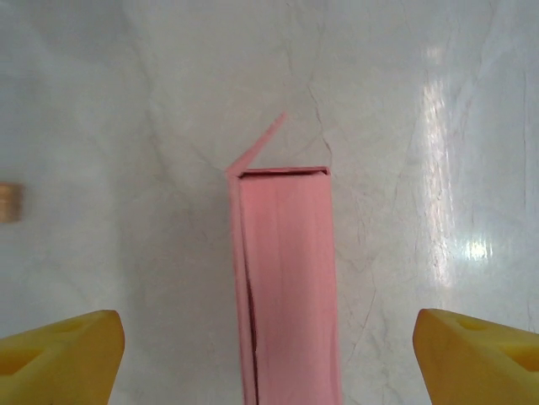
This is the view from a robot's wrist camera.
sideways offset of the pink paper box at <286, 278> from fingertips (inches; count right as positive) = 0.3
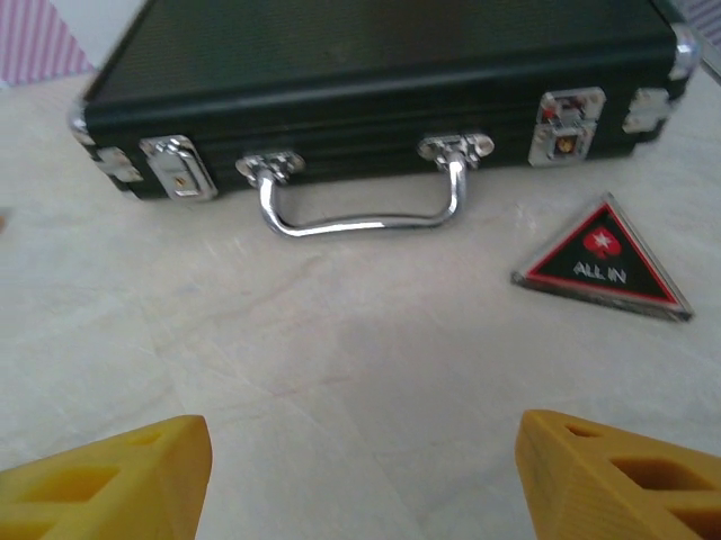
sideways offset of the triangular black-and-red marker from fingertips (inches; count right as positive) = 4.2
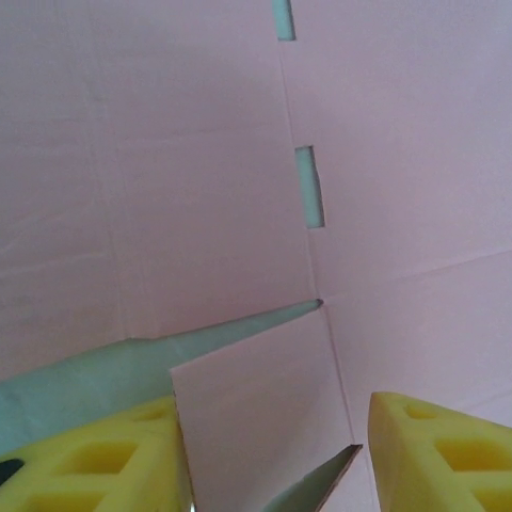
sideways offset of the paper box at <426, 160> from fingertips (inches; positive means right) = 1.6
